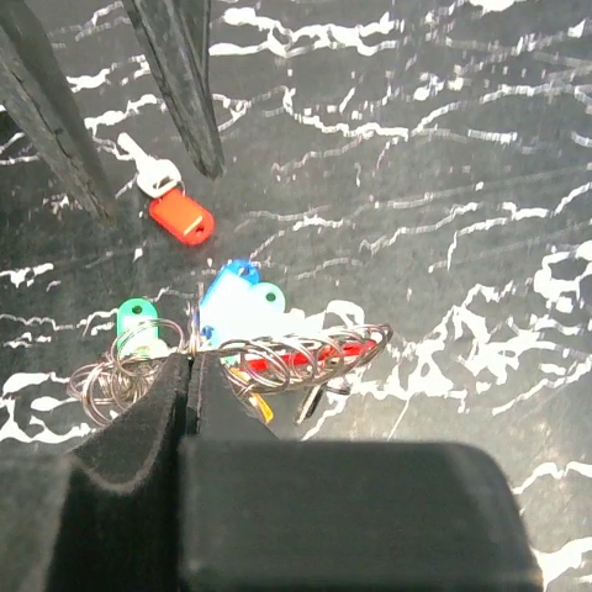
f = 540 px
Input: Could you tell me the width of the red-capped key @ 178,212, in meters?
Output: 0.023
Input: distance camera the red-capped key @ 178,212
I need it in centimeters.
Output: 30.9
